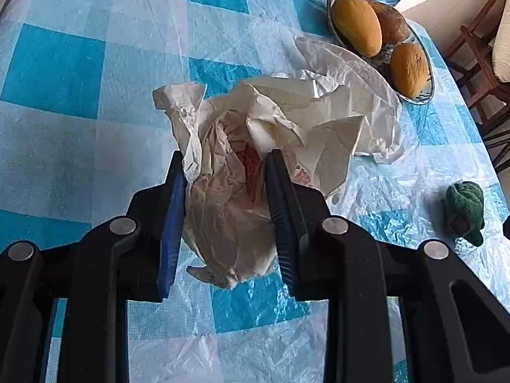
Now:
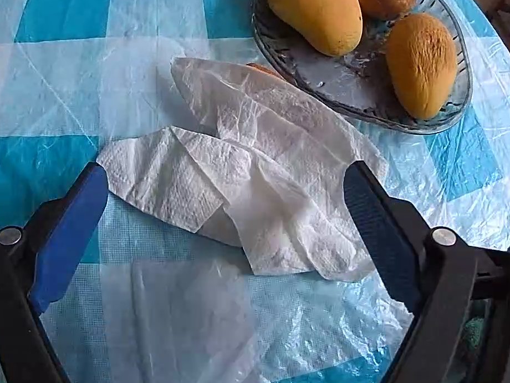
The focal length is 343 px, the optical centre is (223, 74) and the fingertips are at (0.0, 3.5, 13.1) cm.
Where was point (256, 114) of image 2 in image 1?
[346, 71]
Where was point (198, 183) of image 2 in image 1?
[325, 97]
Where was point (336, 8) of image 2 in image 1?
[373, 31]
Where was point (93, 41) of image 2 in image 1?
[243, 15]
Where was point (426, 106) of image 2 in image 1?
[411, 91]
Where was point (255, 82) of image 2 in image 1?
[345, 56]
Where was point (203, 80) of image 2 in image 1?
[318, 50]
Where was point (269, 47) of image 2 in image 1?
[340, 42]
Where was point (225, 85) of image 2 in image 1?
[331, 54]
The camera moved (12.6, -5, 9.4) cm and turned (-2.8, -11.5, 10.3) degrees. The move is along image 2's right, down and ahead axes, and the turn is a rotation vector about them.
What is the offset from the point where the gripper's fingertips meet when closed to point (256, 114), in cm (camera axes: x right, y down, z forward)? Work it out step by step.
In image 1: (346, 71)
Lens distortion: small
With the camera's turn undone = (346, 71) rotated by (2.8, 11.5, -10.3) degrees = (427, 22)
Shift in x = 427 - 256 = 171 px
Pixels from centre = 427 - 223 = 204 px
Depth = (focal length * move right - pixels from centre * move ahead) / shift = (343 * 12.6 - 204 * 9.4) / 171 = (4321.8 - 1917.6) / 171 = 2404.2 / 171 = 14.1 cm
Right of the camera = (x - centre x) * depth / focal length = (256 - 223) * 14.1 / 343 = 1.4 cm
Down from the camera = (y - centre y) * depth / focal length = (114 - 74) * 14.1 / 343 = 1.6 cm
From the fingertips = (right, down, depth) - fingertips = (1.4, 1.6, 14.1) - (0.0, 3.5, 13.1) = (1.4, -1.9, 1.0) cm
Between the fingers? maybe
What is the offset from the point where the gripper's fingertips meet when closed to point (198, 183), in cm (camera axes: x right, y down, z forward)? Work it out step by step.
In image 1: (325, 97)
Lens distortion: small
With the camera's turn undone = (325, 97) rotated by (2.8, 11.5, -10.3) degrees = (407, 55)
Shift in x = 407 - 198 = 209 px
Pixels from centre = 407 - 223 = 184 px
Depth = (focal length * move right - pixels from centre * move ahead) / shift = (343 * 12.6 - 184 * 9.4) / 209 = (4321.8 - 1729.6) / 209 = 2592.2 / 209 = 12.4 cm
Right of the camera: about -1.0 cm
Down from the camera: about 4.1 cm
From the fingertips = (right, down, depth) - fingertips = (-1.0, 4.1, 12.4) - (0.0, 3.5, 13.1) = (-1.0, 0.6, -0.7) cm
Between the fingers? yes
